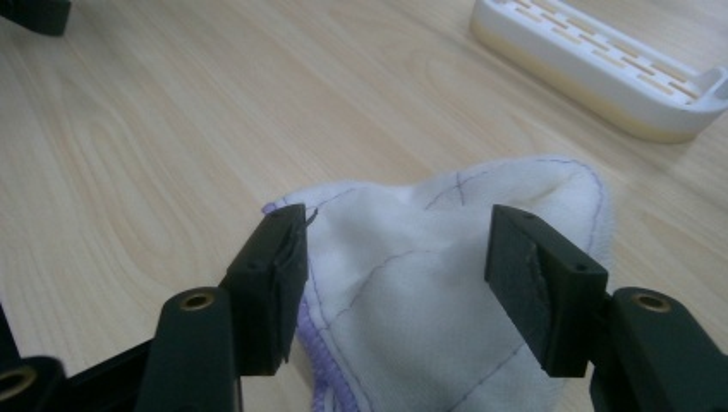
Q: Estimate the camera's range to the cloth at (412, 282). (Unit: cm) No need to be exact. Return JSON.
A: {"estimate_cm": 14}
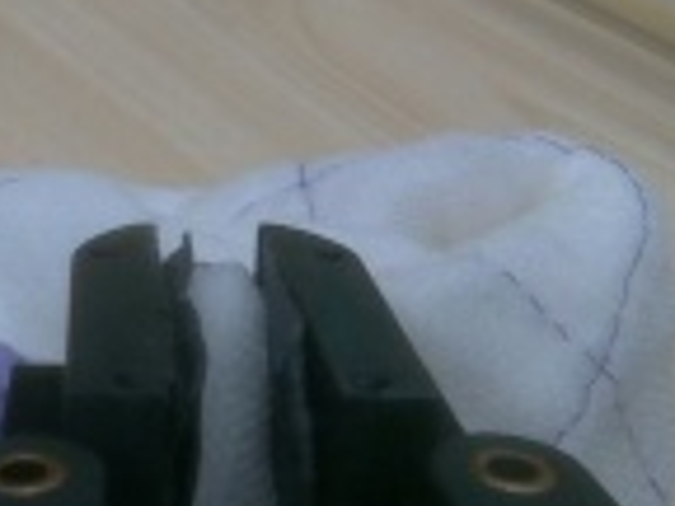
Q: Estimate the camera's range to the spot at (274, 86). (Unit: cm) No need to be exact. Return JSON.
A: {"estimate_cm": 26}
